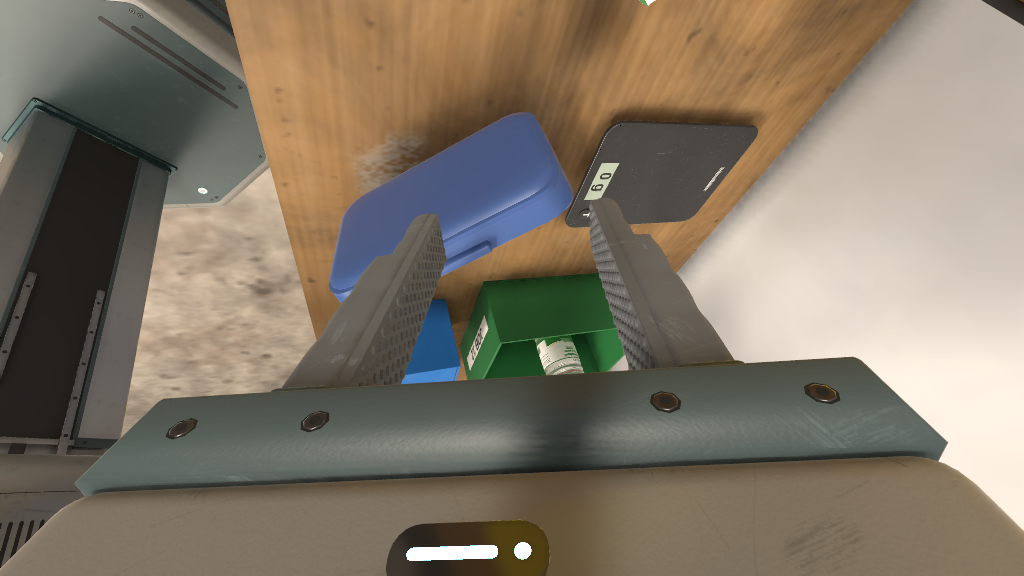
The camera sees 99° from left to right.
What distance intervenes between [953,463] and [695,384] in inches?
25.43

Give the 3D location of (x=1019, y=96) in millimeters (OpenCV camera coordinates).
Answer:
(478, -180, 417)

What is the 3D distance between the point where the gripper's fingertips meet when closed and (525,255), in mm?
464

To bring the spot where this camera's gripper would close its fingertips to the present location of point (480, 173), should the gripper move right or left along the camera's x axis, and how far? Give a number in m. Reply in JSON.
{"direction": "left", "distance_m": 0.026}

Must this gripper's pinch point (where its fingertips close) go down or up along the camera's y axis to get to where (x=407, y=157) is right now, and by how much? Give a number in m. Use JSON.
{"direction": "up", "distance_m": 0.109}

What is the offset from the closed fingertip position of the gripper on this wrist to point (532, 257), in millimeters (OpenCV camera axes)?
(30, -20, 472)

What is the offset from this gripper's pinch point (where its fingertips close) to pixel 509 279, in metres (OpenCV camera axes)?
(-0.006, 0.013, 0.506)

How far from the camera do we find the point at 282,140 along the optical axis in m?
0.41

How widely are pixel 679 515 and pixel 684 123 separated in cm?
53.2

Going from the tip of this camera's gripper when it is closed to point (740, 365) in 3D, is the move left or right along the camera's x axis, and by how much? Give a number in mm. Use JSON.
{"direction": "right", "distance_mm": 38}

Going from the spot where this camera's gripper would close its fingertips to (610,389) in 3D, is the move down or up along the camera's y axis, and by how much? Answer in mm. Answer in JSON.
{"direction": "down", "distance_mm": 44}

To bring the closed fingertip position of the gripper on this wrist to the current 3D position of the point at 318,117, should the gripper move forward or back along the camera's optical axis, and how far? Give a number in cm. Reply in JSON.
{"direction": "forward", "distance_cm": 19.4}

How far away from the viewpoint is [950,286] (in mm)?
479

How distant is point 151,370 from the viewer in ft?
7.19

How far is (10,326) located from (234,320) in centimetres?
145.6

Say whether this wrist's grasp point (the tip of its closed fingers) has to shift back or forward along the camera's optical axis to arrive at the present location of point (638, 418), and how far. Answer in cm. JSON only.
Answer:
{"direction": "back", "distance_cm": 13.8}

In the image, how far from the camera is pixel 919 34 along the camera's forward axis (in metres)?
0.48

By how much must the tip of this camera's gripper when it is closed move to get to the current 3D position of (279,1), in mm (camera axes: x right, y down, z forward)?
(-169, -180, 113)

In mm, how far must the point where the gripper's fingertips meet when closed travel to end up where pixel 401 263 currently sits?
67

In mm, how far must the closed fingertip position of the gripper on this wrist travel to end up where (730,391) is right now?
146
